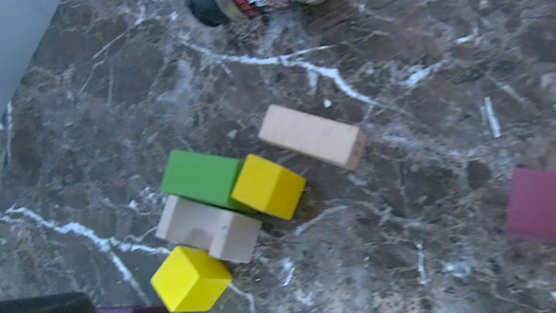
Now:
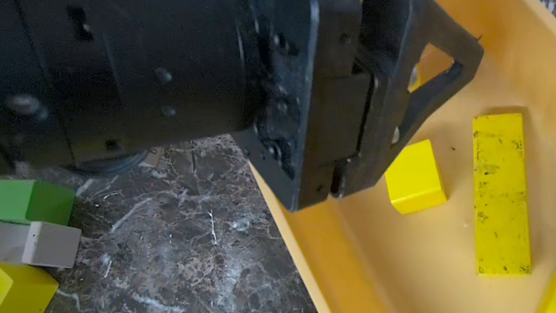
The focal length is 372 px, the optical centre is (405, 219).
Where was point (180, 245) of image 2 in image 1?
[377, 273]
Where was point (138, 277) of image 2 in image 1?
[324, 296]
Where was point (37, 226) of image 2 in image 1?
[228, 217]
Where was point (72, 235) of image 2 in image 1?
[253, 228]
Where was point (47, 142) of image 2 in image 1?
moved
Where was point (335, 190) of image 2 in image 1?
moved
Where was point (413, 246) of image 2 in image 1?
out of view
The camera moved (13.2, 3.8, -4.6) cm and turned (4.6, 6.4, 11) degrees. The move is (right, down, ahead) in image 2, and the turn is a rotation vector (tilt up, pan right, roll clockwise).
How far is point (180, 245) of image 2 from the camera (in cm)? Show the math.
In image 1: (377, 273)
Lens distortion: small
With the camera's turn undone = (377, 273) rotated by (-4.6, -6.4, -11) degrees = (348, 313)
Parallax in x = 348 - 180 = 168 px
Pixels from centre = 348 - 405 = -57 px
Depth = (focal length * move right - pixels from centre * move ahead) / parallax = (372 * 13.2 - (-57) * (-4.6)) / 168 = (4910.4 - 262.2) / 168 = 4648.2 / 168 = 27.7 cm
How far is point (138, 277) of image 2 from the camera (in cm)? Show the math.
In image 1: (324, 296)
Lens distortion: small
With the camera's turn undone = (324, 296) rotated by (-4.6, -6.4, -11) degrees = (297, 349)
Parallax in x = 297 - 138 = 159 px
Pixels from centre = 297 - 405 = -108 px
Depth = (focal length * move right - pixels from centre * move ahead) / parallax = (372 * 13.2 - (-108) * (-4.6)) / 159 = (4910.4 - 496.8) / 159 = 4413.6 / 159 = 27.8 cm
